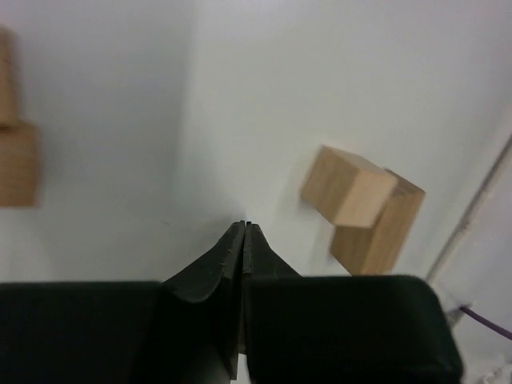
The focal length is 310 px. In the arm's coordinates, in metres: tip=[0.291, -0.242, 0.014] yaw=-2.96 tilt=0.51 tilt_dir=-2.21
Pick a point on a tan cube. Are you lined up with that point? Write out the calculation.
Tan cube: at (18, 142)
Going straight down, the gripper lands at: (236, 217)
Offset right in the image ≈ -0.072 m
Offset up in the image ≈ 0.059 m
Image right, in the arm's axes = (cos(yaw), sin(yaw)) = (cos(-2.96), sin(-2.96)) = (-0.984, -0.181)
Image up, in the arm's axes = (-sin(yaw), cos(yaw)) = (0.181, -0.984)
Move = offset right × image right + offset up × image up = -0.072 × (-0.984, -0.181) + 0.059 × (0.181, -0.984) = (0.082, -0.045) m
New position = tip + move = (0.291, -0.242) + (0.082, -0.045) = (0.373, -0.287) m
Distance to move = √(0.082² + (-0.045)²) = 0.094 m
Lined up (within 0.02 m)? 0.094 ≥ 0.02, so no
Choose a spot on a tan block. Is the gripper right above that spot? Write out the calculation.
Tan block: at (347, 188)
Going straight down, the gripper lands at: (236, 217)
Offset right in the image ≈ 0.046 m
Offset up in the image ≈ 0.020 m
Image right, in the arm's axes = (cos(yaw), sin(yaw)) = (cos(-2.96), sin(-2.96)) = (-0.984, -0.181)
Image up, in the arm's axes = (-sin(yaw), cos(yaw)) = (0.181, -0.984)
Move = offset right × image right + offset up × image up = 0.046 × (-0.984, -0.181) + 0.020 × (0.181, -0.984) = (-0.042, -0.028) m
New position = tip + move = (0.291, -0.242) + (-0.042, -0.028) = (0.249, -0.270) m
Distance to move = √((-0.042)² + (-0.028)²) = 0.050 m
Lined up (within 0.02 m)? 0.050 ≥ 0.02, so no
